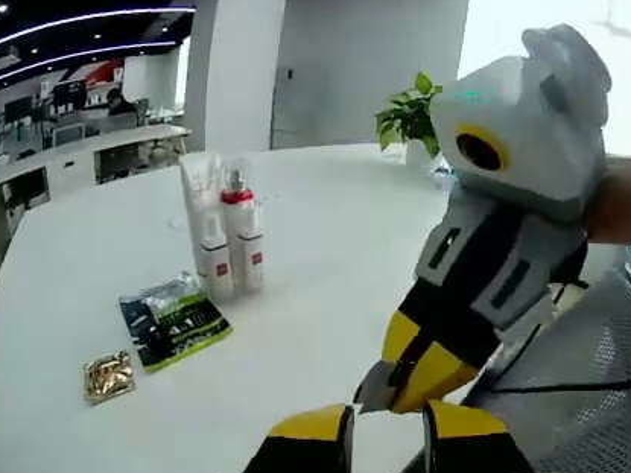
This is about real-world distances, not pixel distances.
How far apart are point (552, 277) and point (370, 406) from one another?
108 millimetres

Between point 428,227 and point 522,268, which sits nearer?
point 522,268

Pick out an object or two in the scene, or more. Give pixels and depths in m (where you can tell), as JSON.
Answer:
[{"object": "bench", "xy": [66, 452]}, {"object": "small gold packet", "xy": [108, 376]}, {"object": "mesh chair", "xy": [613, 437]}, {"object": "dark green-and-black sachet pack", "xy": [175, 320], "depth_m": 0.363}, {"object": "skincare bottles", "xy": [227, 236], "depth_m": 0.394}, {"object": "potted plant", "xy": [411, 114], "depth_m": 1.033}]

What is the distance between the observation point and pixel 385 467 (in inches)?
8.04

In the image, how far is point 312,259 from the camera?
0.515 metres

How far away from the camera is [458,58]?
2128 millimetres

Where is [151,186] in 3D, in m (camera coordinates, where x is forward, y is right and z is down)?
(0.893, -0.514, -0.157)

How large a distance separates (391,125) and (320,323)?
3.131ft

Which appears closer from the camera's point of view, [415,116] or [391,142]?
[415,116]

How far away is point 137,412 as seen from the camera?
24.1 cm

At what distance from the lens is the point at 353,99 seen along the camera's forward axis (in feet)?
9.631

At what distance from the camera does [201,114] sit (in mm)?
2556

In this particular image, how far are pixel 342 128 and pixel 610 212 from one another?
3.190 m

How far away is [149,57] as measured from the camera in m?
4.759

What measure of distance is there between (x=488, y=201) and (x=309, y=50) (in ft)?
11.951

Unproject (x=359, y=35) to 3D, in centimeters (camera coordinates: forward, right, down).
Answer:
(269.6, 32.6, -197.7)

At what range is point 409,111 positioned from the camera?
1030 millimetres

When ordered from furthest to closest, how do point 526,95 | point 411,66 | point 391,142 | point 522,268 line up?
point 411,66 > point 391,142 > point 522,268 > point 526,95
